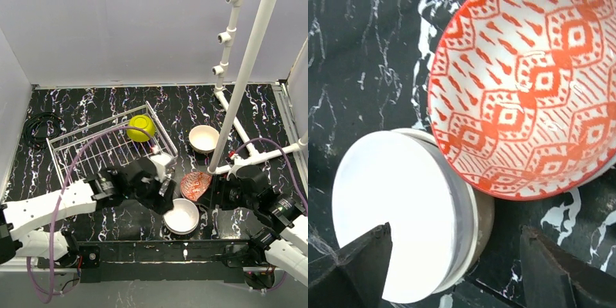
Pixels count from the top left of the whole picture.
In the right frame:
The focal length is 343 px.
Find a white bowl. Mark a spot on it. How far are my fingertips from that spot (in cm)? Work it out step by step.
Where the fingertips would meet: at (452, 233), depth ≈ 14.9 cm
White bowl: at (399, 213), depth ≈ 21.2 cm
Forward = object depth - fingertip depth = 21.2 - 14.9 = 6.3 cm
Right of the fingertips ≈ -3.6 cm
Down from the fingertips ≈ -0.4 cm
Distance = sqrt(forward^2 + right^2 + down^2) = sqrt(6.3^2 + (-3.6)^2 + (-0.4)^2) = 7.3 cm
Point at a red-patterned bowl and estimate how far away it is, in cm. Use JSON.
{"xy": [541, 94], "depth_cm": 21.0}
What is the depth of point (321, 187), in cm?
38.7
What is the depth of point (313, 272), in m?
0.09
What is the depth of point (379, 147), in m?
0.21
